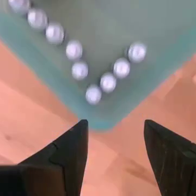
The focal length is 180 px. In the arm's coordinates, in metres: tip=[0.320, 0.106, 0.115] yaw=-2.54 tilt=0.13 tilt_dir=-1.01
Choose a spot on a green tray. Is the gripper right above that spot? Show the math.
Green tray: at (104, 120)
Going straight down, the gripper lands at: (112, 90)
Error right in the image ≈ -0.011 m
Error up in the image ≈ -0.039 m
Image right, in the arm's axes = (cos(yaw), sin(yaw)) = (cos(-2.54), sin(-2.54)) = (-0.824, -0.566)
Image up, in the arm's axes = (-sin(yaw), cos(yaw)) = (0.566, -0.824)
Move = error right · image right + error up · image up = -0.011 · (-0.824, -0.566) + (-0.039) · (0.566, -0.824) = (-0.013, 0.038) m
Target = tip + move = (0.320, 0.106) + (-0.013, 0.038) = (0.307, 0.144) m
Length of the move = √((-0.013)² + 0.038²) = 0.040 m
Lined up (within 0.02 m)? 0.040 ≥ 0.02, so no
